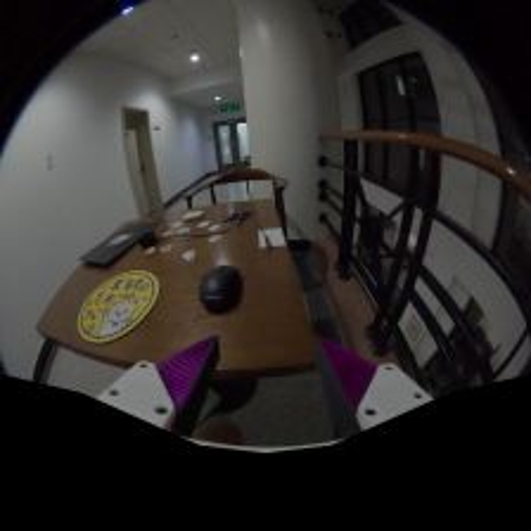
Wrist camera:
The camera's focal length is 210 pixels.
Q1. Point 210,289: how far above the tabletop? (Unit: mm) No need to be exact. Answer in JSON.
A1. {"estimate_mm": 30}

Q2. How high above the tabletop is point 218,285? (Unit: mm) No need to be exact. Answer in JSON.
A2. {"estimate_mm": 32}

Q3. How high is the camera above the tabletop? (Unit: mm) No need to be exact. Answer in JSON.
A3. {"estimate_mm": 225}

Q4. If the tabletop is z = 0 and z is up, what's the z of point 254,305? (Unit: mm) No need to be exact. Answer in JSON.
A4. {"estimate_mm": 0}

